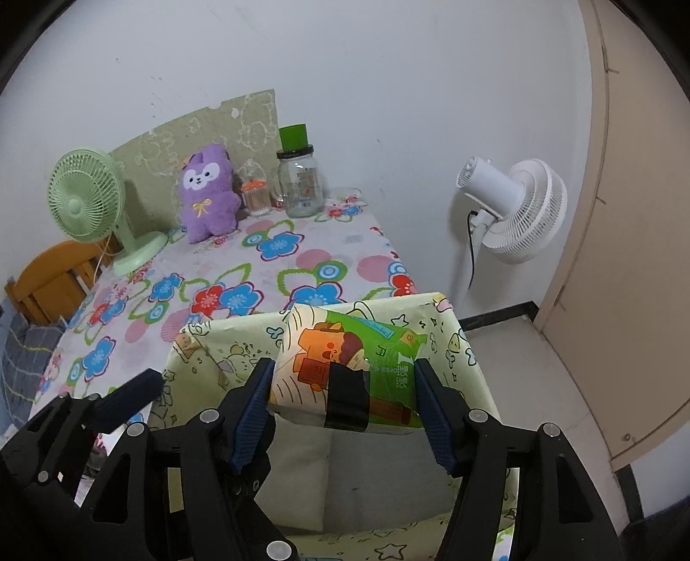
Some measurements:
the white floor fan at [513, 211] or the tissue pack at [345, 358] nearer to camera The tissue pack.
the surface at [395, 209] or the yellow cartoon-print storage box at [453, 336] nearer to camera The yellow cartoon-print storage box at [453, 336].
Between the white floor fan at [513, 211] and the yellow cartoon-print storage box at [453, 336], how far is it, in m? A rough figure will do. Approx. 0.53 m.
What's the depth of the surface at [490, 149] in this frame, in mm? Approx. 590 mm.
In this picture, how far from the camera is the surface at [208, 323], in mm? Approx. 172 mm.
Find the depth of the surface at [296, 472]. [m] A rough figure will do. Approx. 0.16 m.
